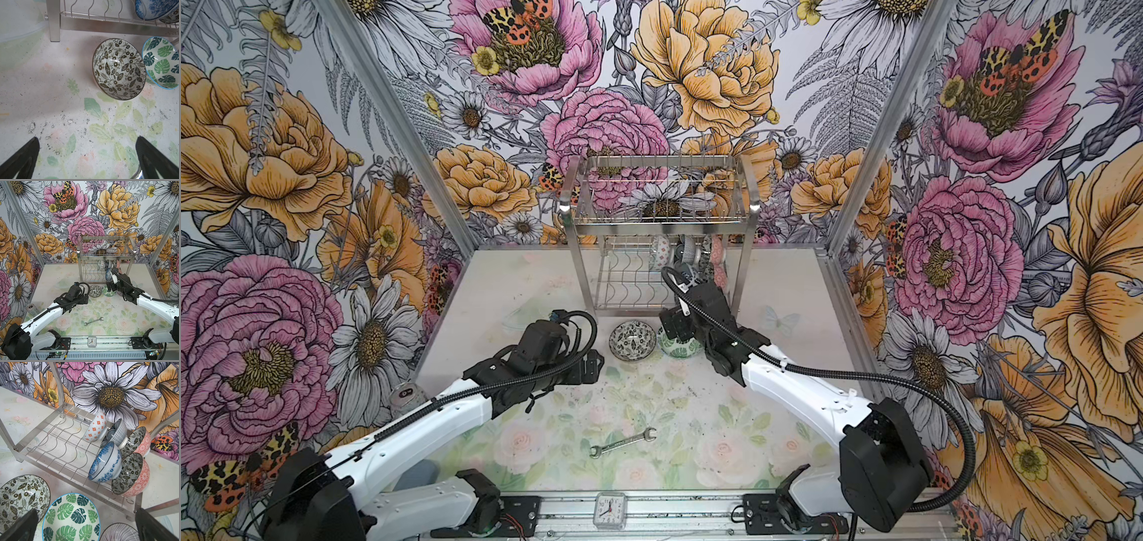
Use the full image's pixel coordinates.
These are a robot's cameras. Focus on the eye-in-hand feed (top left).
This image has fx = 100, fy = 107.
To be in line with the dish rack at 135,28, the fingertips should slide 10.6 centimetres to the right.
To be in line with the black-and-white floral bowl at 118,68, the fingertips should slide 7.7 centimetres to the right.
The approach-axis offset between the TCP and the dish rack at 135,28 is 19.0 centimetres.
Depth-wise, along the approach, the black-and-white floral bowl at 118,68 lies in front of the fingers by 17.6 centimetres.
